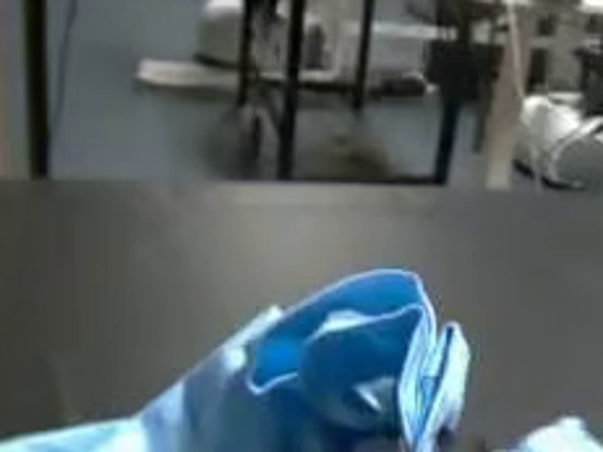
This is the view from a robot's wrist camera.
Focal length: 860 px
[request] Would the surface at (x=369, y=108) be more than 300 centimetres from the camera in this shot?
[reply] yes
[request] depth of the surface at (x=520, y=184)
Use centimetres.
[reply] 308.4
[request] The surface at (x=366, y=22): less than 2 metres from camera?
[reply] no
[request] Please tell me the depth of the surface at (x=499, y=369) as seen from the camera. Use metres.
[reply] 0.459
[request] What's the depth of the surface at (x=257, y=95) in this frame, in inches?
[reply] 138.3
